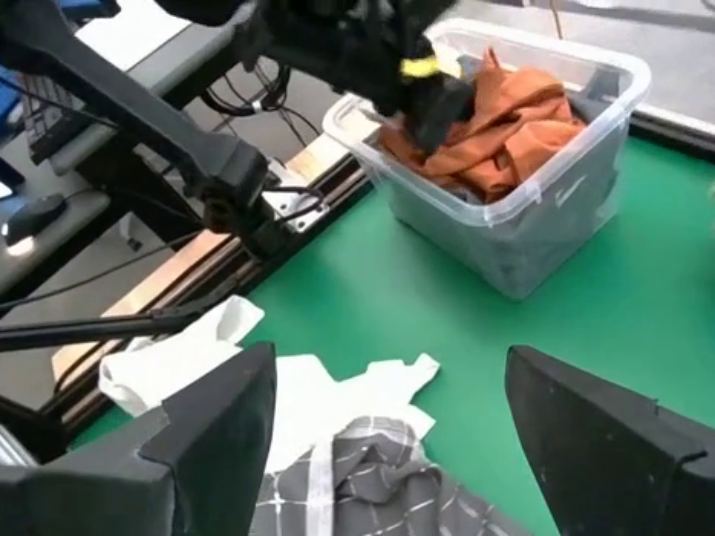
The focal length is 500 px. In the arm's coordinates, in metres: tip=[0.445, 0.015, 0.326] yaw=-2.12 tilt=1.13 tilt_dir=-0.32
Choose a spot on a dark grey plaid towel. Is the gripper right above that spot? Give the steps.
Dark grey plaid towel: pixel (363, 498)
Spot straight below the gripper: below the picture
Offset right in the picture ~ -0.138 m
Offset up in the picture ~ 0.070 m
Picture right, in the arm's axes = (cos(yaw), sin(yaw)) = (cos(-2.12), sin(-2.12)) = (-0.522, -0.853)
Picture up, in the arm's axes = (-sin(yaw), cos(yaw)) = (0.853, -0.522)
Move = offset right * picture right + offset up * picture up = -0.138 * (-0.522, -0.853) + 0.070 * (0.853, -0.522) = (0.132, 0.081) m
New position = tip + move = (0.445, 0.015) + (0.132, 0.081) = (0.577, 0.096) m
Distance to move = sqrt(0.132**2 + 0.081**2) = 0.155 m
Lined up (within 0.02 m)? 0.155 >= 0.02, so no
